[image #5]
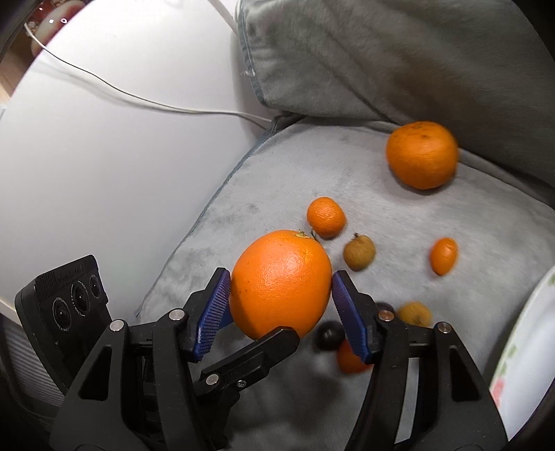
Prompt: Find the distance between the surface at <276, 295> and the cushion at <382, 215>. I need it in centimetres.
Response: 13.4

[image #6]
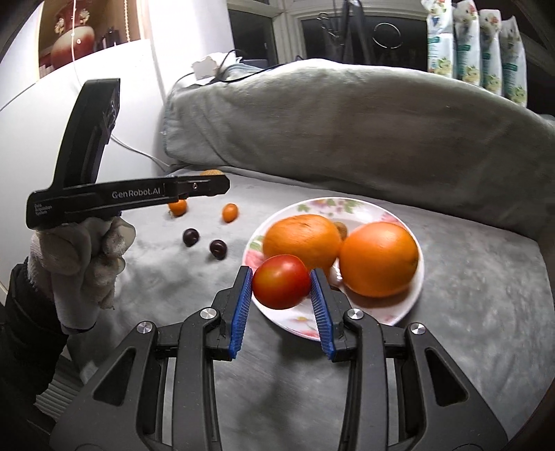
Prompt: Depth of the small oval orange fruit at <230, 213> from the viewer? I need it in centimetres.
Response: 30.7

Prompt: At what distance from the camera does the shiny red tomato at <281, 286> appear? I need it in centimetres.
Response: 11.3

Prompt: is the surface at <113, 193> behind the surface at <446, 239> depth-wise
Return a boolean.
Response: false

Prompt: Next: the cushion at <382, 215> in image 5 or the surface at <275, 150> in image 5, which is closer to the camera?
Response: cushion at <382, 215> in image 5

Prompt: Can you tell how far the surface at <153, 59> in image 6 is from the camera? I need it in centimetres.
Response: 36.0

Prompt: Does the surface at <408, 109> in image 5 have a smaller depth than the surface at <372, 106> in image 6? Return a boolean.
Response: true

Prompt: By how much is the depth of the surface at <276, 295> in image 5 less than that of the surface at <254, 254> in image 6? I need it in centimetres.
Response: 11.2

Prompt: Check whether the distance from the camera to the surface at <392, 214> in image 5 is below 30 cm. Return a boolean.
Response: true

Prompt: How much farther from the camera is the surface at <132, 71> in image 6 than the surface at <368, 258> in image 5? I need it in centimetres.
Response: 16.9

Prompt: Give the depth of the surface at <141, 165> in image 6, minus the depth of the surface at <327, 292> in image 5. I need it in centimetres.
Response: 33.3

